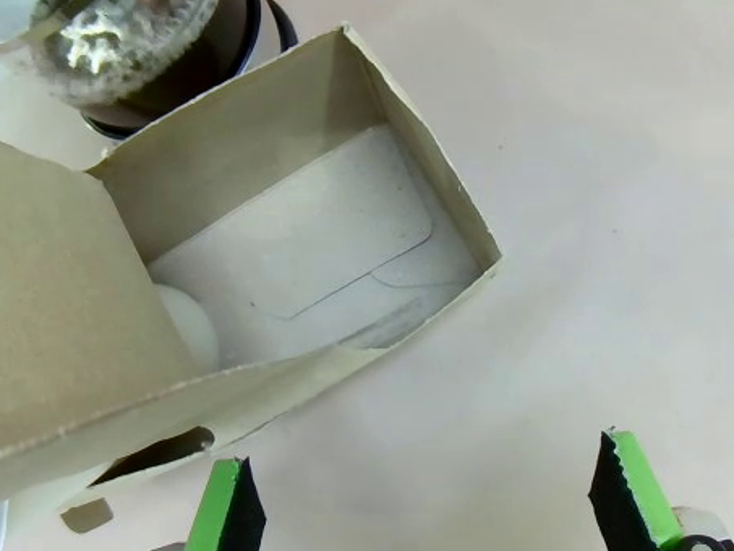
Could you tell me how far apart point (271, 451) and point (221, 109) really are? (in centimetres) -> approx 14.2 centimetres
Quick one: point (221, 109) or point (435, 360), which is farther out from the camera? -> It's point (435, 360).
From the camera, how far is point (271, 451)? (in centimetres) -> Its depth is about 24.3 centimetres.
